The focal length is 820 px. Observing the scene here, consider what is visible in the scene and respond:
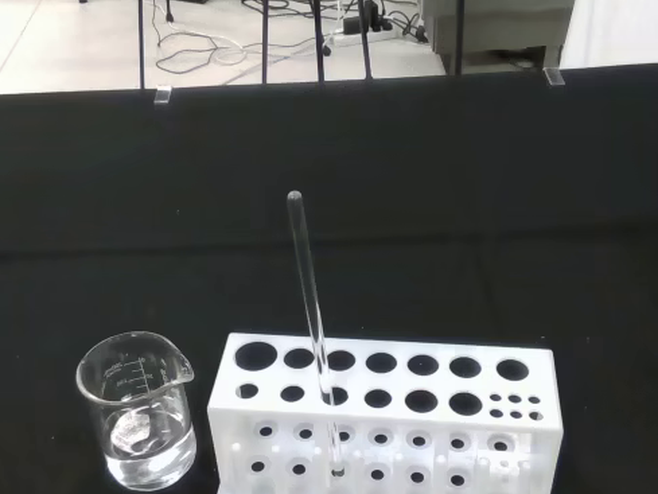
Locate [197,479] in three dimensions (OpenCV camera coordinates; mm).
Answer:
(-95, 169, 593)

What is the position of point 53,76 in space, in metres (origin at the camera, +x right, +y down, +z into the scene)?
(-0.848, -0.526, 2.580)

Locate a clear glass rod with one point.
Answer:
(311, 314)

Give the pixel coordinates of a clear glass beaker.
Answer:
[137, 411]

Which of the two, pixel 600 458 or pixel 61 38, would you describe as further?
pixel 61 38

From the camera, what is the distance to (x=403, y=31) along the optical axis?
279.3 centimetres

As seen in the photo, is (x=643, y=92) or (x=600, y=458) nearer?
(x=600, y=458)

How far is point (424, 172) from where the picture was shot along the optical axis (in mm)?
892

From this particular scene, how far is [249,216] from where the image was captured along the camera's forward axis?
0.842 metres

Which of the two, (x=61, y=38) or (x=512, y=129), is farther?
(x=61, y=38)

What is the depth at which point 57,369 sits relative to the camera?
68.4 centimetres

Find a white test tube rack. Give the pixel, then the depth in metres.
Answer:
(384, 440), 0.523 metres

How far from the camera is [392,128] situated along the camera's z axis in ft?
3.171

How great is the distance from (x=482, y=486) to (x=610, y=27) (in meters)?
1.439

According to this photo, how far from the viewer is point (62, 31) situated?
2828 millimetres

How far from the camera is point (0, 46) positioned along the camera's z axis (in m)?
2.749

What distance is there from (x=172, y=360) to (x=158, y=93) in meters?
0.561

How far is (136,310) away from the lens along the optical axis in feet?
2.416

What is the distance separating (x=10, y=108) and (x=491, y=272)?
0.635 metres

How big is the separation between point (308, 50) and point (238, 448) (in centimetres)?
234.0
